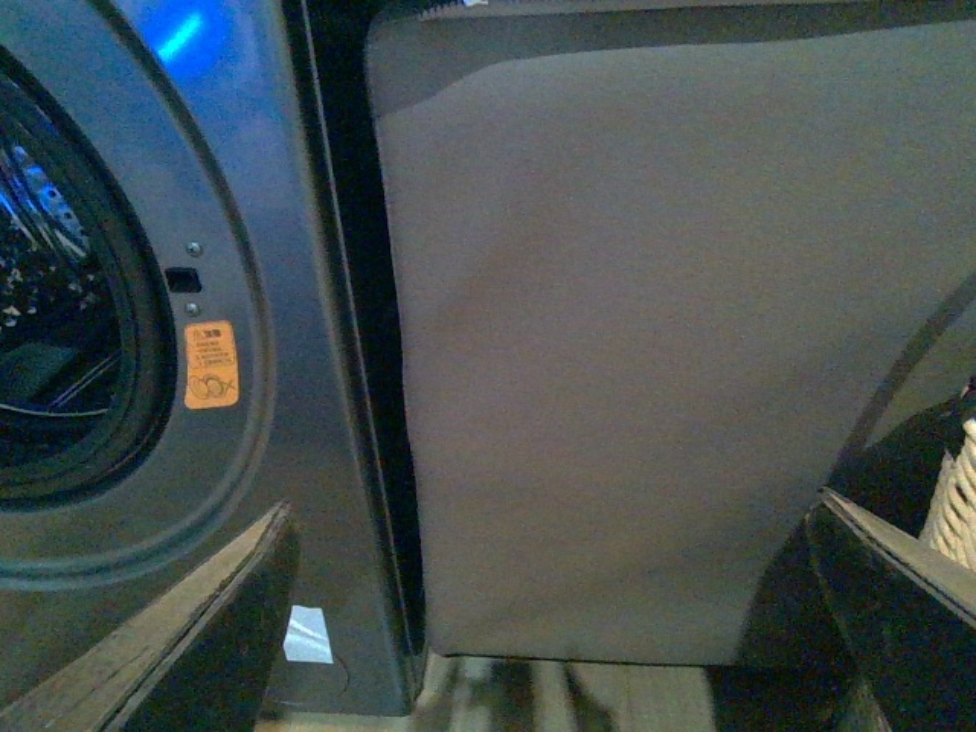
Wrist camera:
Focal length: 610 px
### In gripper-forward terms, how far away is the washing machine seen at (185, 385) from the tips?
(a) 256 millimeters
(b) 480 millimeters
a

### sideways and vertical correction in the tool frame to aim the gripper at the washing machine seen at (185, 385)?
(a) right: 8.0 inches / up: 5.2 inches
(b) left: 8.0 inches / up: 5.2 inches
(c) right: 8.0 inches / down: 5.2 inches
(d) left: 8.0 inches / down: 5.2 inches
d

